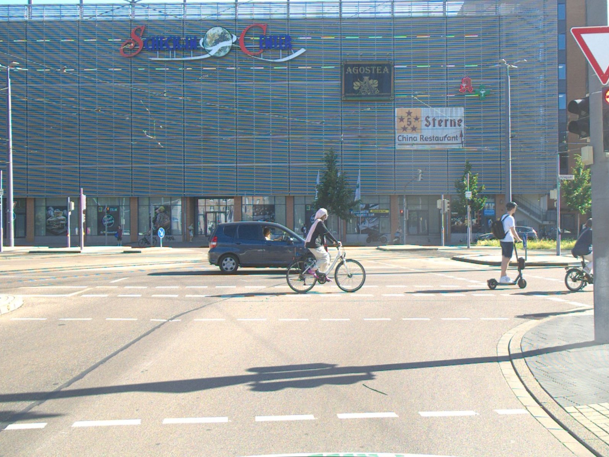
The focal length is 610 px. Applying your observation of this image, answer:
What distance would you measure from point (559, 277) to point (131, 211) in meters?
55.1

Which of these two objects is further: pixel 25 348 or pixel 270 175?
pixel 270 175

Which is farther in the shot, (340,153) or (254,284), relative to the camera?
(340,153)

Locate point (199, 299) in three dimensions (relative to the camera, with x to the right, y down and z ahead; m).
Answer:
(-2.11, 1.35, 12.43)

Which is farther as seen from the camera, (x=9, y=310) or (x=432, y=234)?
(x=432, y=234)

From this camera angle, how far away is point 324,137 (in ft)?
205

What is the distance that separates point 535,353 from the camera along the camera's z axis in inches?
293

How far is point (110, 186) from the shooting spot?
63496 millimetres

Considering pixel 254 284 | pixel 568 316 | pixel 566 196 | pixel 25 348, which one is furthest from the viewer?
pixel 566 196

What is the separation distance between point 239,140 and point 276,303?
52.4 m

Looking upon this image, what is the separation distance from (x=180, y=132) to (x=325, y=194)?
60.5 ft

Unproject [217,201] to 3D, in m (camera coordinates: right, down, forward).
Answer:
(-9.31, -2.77, 65.87)

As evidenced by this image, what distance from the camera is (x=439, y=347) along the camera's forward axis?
7.89 metres

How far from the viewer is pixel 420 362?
22.9ft

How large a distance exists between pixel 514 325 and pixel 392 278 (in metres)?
7.32

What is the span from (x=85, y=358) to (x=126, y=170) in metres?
58.8

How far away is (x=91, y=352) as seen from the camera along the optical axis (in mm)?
7377

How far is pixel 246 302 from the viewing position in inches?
476

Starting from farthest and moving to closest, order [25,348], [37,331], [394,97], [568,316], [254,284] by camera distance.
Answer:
[394,97], [254,284], [568,316], [37,331], [25,348]

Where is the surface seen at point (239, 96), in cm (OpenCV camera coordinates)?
(-661, -1286, 6286)

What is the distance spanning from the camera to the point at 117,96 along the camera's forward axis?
64.0 meters

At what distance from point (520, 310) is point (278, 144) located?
2083 inches

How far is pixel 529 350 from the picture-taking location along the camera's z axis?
25.0ft
